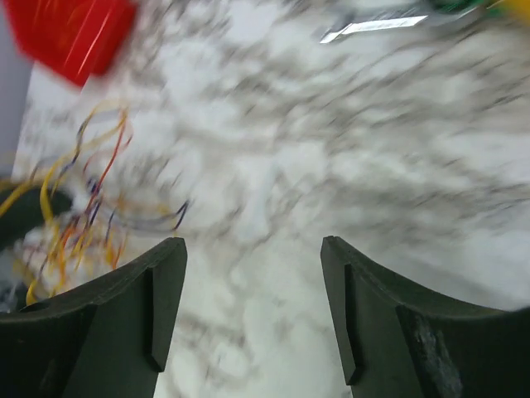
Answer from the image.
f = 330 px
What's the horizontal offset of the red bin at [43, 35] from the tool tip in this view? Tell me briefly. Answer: About 0.261 m to the left, I think.
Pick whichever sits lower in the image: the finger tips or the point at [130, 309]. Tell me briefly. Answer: The point at [130, 309] is lower in the image.
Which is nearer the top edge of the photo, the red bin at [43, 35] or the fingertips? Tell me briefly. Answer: The red bin at [43, 35] is nearer the top of the photo than the fingertips.
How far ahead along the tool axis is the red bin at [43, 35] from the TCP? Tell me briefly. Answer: The red bin at [43, 35] is 0.323 m ahead.
